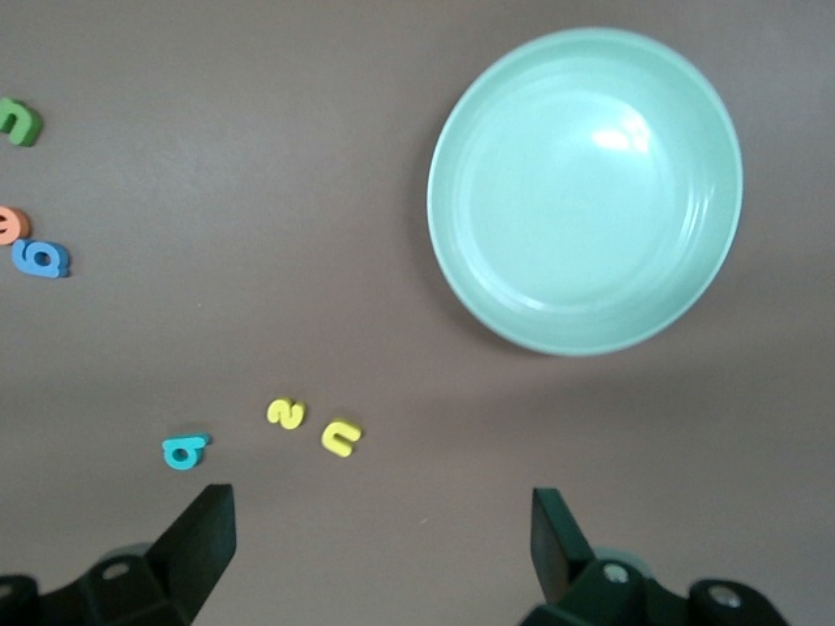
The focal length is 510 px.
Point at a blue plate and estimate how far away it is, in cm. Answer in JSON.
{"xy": [587, 170], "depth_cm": 33.4}
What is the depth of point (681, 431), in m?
0.369
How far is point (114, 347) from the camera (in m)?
0.364
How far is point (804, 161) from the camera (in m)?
0.335
